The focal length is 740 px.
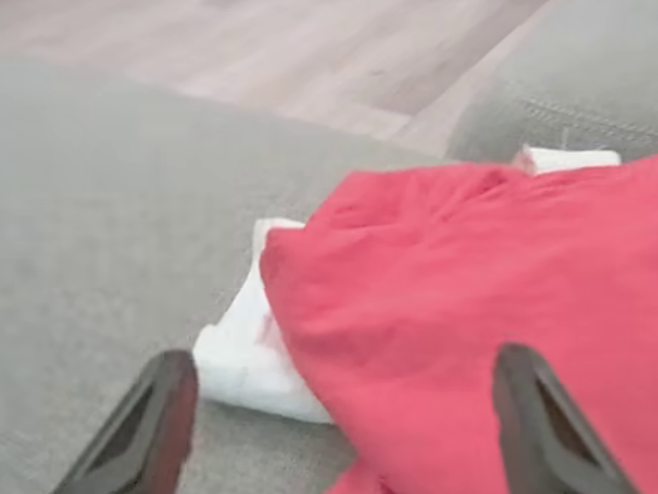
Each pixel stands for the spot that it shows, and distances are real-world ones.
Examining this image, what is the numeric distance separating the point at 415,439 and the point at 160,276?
0.154m

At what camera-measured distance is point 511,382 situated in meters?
0.098

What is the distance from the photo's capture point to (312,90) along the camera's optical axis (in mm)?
1412

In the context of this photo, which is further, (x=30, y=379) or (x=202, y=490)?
(x=30, y=379)

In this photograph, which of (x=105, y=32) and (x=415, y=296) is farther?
(x=105, y=32)

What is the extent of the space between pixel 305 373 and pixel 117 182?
0.192m

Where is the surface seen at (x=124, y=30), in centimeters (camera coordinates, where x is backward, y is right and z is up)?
(-167.3, -45.3, 47.6)

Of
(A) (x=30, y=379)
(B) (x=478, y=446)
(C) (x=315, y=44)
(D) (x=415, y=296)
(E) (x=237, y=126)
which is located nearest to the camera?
(B) (x=478, y=446)

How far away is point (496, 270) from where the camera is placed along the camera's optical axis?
0.647ft

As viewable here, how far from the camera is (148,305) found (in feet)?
0.900

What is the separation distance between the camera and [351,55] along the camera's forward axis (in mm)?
1554

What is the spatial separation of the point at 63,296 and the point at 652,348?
8.29 inches

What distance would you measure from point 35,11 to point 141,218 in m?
1.676

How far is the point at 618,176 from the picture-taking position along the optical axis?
0.705 feet

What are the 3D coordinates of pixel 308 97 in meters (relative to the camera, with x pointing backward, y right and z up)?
(-1.375, -0.039, 0.271)

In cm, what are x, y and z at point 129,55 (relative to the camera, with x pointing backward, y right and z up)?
(-155.2, -41.2, 39.1)

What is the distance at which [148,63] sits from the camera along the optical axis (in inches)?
59.45

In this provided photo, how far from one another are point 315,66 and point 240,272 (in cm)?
126.3

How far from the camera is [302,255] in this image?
0.222 meters

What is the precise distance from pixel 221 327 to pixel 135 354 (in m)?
0.036

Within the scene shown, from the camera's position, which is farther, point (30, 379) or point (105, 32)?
point (105, 32)

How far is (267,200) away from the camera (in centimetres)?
34.3

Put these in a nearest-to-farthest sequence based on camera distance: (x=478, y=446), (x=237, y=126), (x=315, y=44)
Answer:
(x=478, y=446), (x=237, y=126), (x=315, y=44)
